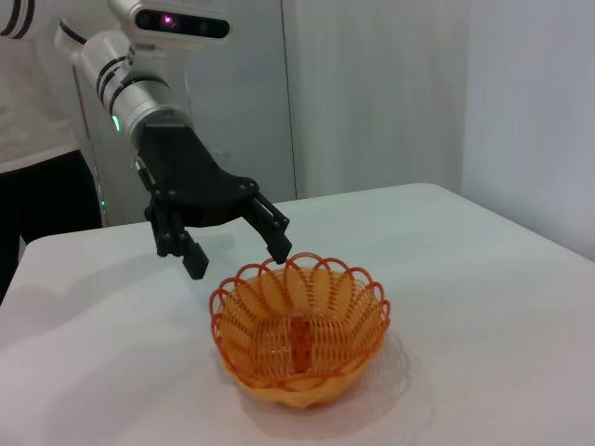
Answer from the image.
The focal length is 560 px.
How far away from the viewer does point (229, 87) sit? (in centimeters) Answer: 193.1 centimeters
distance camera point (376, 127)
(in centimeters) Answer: 141.0 centimeters
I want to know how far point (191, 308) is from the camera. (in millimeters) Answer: 539 millimeters
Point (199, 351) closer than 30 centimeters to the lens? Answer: Nope
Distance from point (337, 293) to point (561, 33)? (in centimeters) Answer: 40.2 centimeters
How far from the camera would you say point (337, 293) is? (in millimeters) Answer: 495 millimeters
